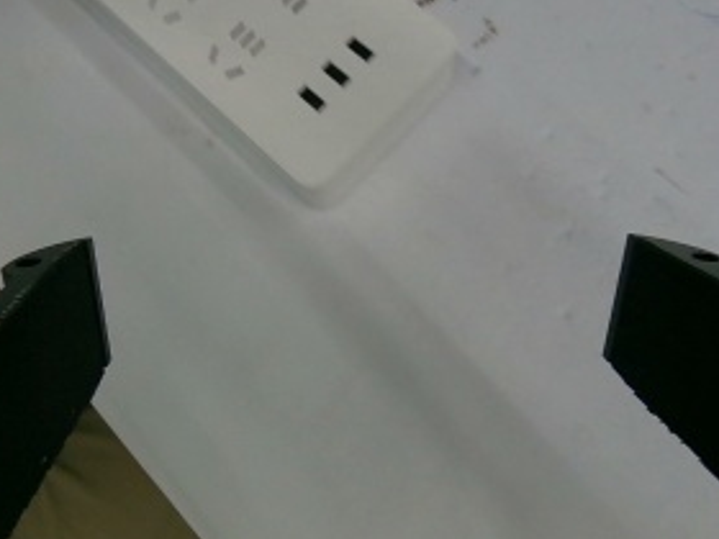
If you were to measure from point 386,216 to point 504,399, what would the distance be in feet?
0.285

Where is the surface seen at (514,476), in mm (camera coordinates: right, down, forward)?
(58, 78, 219)

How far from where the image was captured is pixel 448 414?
22.4 cm

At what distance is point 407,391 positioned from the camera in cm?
22.7

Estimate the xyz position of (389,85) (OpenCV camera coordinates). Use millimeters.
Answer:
(11, -72, 221)

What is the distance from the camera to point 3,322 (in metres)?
0.068

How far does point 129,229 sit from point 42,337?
0.609ft

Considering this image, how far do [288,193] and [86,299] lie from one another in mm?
161

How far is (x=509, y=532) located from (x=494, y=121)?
164mm

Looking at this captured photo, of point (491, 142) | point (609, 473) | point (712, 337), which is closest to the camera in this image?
point (712, 337)

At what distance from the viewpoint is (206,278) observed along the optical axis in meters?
0.242

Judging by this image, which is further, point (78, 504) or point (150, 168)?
point (78, 504)

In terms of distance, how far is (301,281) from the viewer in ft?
0.781

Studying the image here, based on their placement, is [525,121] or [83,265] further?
[525,121]

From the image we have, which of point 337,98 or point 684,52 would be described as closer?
point 337,98

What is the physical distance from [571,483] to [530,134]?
0.455 ft

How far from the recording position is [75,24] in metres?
0.271

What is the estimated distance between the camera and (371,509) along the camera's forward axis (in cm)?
22.0

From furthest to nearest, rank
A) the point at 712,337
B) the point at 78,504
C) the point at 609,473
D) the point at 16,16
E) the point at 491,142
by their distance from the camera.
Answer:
the point at 78,504 → the point at 16,16 → the point at 491,142 → the point at 609,473 → the point at 712,337

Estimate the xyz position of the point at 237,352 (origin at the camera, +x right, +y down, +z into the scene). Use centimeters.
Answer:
(-5.2, 3.6, 23.5)

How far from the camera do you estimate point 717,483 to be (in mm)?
214

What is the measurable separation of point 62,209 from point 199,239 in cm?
7.2

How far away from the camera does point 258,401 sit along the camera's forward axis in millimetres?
231
